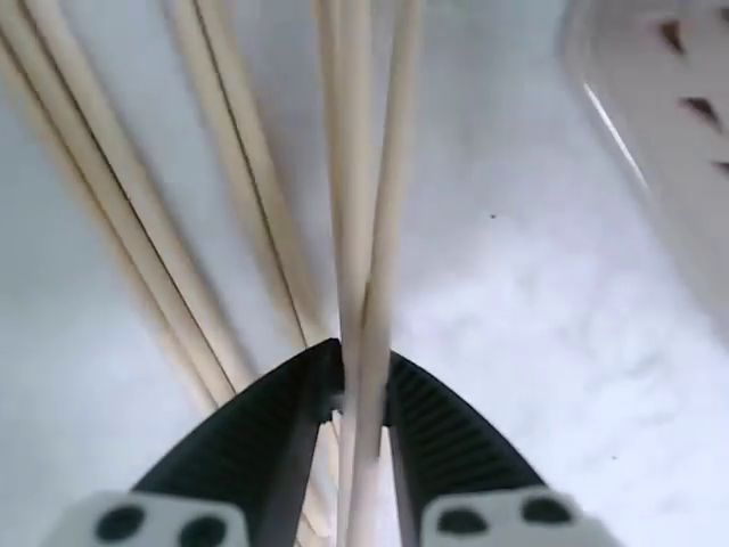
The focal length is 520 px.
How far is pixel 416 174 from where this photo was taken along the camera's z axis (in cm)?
13.8

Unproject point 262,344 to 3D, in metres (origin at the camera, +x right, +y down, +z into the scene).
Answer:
(-0.028, 0.023, 0.150)

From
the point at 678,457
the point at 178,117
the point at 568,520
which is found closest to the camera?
the point at 568,520

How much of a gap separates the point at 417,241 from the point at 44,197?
9.6cm

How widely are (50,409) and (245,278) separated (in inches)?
2.76

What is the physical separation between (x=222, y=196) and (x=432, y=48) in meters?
0.064

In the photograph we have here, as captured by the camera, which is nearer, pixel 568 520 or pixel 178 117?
pixel 568 520

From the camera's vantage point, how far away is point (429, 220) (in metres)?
0.143

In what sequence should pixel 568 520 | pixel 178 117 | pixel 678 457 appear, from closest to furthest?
pixel 568 520, pixel 178 117, pixel 678 457

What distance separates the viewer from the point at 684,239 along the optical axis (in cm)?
15.7

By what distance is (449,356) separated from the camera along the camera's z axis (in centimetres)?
15.8

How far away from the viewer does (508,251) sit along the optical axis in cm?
15.0

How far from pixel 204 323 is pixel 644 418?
0.149 meters

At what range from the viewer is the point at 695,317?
0.168 metres

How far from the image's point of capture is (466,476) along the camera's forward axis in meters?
0.084

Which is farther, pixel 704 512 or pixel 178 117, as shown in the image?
pixel 704 512

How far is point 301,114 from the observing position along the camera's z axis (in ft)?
0.398

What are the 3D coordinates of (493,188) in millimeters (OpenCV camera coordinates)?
(38, -21, 143)

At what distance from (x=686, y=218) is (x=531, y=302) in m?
0.051

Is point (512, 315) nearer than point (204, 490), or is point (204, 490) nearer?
point (204, 490)

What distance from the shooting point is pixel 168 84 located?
11.9cm

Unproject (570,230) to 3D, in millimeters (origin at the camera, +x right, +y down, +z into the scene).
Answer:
(62, -10, 151)

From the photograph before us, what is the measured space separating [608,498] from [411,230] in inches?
5.08
